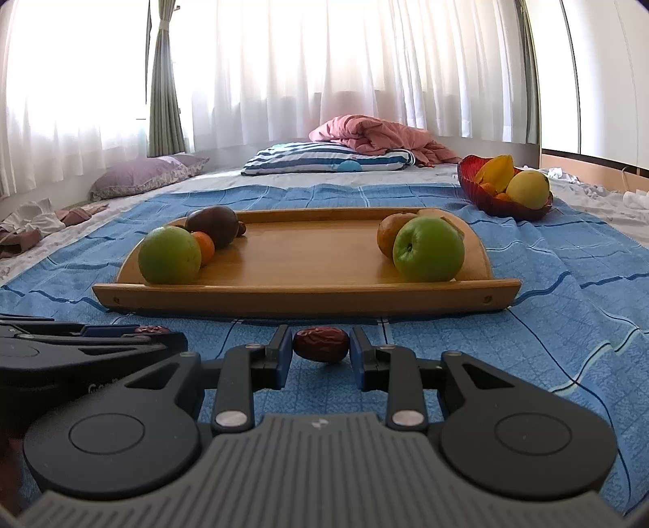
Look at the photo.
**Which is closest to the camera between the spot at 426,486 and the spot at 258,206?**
The spot at 426,486.

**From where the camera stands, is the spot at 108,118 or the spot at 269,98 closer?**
The spot at 108,118.

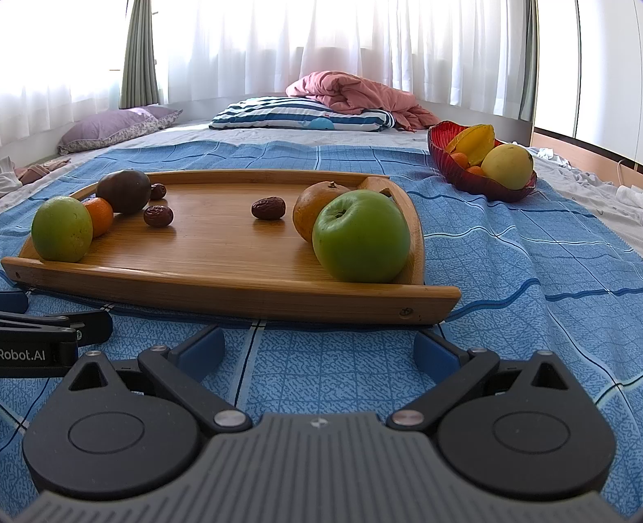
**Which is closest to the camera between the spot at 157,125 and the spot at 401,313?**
The spot at 401,313.

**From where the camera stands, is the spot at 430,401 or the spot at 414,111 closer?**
The spot at 430,401.

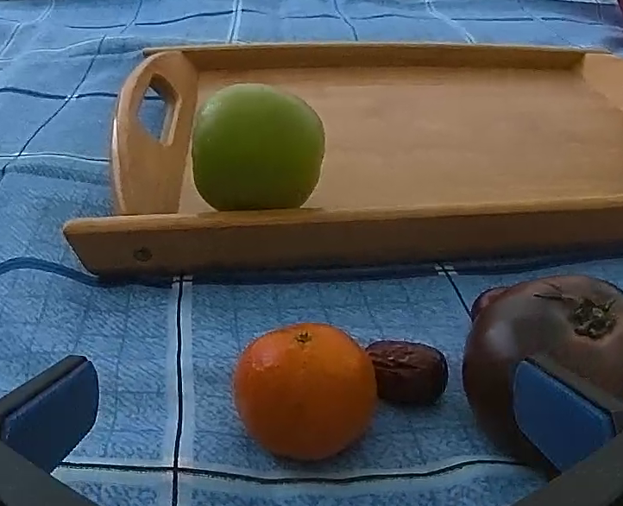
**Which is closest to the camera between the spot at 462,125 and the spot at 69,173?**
The spot at 69,173.

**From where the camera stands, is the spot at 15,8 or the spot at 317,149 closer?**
The spot at 317,149.

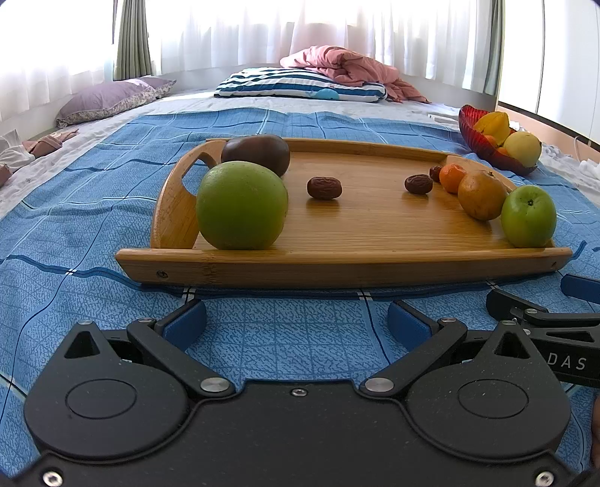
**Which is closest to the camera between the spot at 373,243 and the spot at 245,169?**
The spot at 245,169.

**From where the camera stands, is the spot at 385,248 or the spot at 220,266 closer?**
The spot at 220,266.

